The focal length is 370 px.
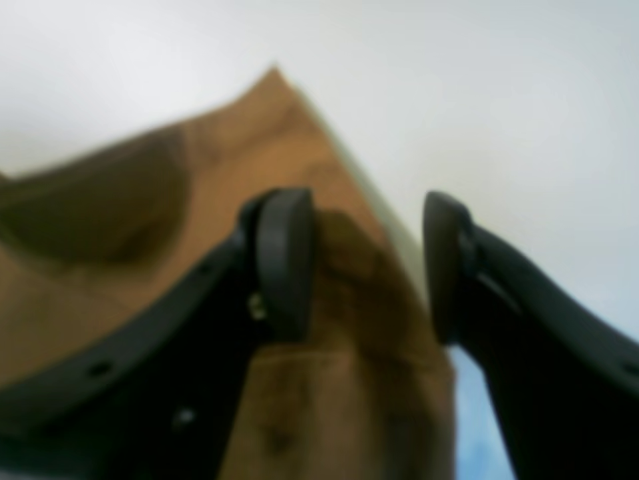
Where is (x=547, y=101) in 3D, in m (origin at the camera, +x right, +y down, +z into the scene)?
(0.084, -0.051, 0.126)

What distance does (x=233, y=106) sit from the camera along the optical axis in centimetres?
14.4

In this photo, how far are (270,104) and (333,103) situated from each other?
0.02 meters

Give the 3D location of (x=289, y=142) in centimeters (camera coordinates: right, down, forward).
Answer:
(-1.0, -3.6, 13.9)

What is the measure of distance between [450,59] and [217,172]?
96mm

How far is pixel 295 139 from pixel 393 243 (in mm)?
54

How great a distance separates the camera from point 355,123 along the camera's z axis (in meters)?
0.14

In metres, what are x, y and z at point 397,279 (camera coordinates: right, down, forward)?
(0.027, 0.014, 0.124)

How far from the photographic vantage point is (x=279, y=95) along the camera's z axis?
5.57 inches

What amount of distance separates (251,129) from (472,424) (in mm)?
133

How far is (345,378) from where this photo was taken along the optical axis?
12.7cm

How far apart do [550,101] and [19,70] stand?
0.21 metres

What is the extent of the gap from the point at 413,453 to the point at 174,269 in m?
0.11

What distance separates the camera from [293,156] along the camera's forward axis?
13.7 centimetres

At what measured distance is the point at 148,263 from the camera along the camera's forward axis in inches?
5.65

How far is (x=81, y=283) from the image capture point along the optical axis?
14.6 centimetres

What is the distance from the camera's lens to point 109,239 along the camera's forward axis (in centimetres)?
14.2

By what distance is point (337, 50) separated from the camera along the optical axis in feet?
0.45
